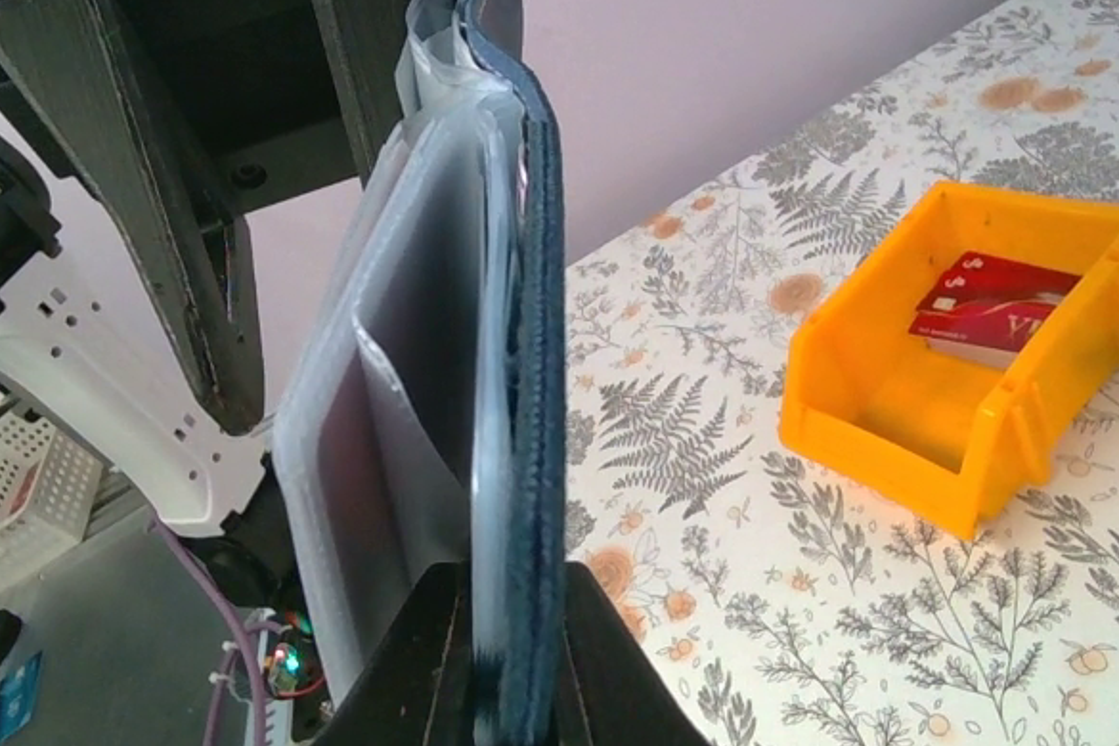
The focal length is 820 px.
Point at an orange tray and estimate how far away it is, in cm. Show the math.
Location: (930, 425)
Endpoints: (862, 481), (1084, 202)
Span in pixels = sqrt((1084 - 862)**2 + (481 - 202)**2) = 357 px
Real span ~ 18.3 cm
Depth = focal length * real span / span in pixels = 820 * 18.3 / 357 = 42.0 cm
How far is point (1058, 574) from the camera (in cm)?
37.7
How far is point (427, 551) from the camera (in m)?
0.09
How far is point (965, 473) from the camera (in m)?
0.38
